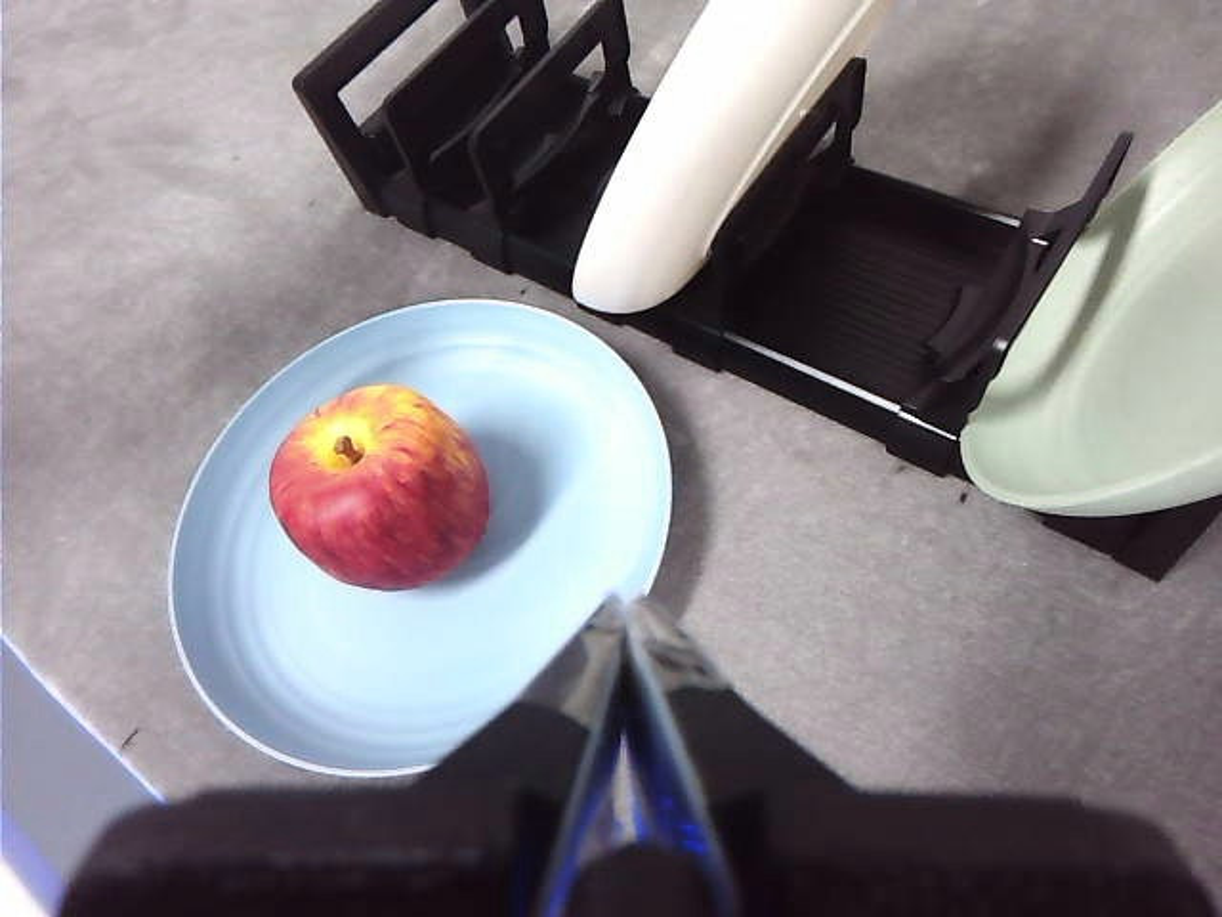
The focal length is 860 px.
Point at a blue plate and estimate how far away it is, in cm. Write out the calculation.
Position in the image: (340, 679)
Edges: (202, 694), (616, 355)
Size in the image = sqrt((616 - 202)**2 + (694 - 355)**2) = 535 px
Physical size ~ 20.0 cm
Depth = focal length * physical size / size in the image = 860 * 20.0 / 535 = 32.1 cm
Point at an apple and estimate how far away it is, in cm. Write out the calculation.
Position in the image: (375, 482)
Edges: (308, 416), (456, 564)
Size in the image = sqrt((456 - 308)**2 + (564 - 416)**2) = 209 px
Physical size ~ 7.5 cm
Depth = focal length * physical size / size in the image = 860 * 7.5 / 209 = 30.9 cm
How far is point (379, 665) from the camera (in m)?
0.32
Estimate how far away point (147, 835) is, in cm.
5.4
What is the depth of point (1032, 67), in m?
0.42
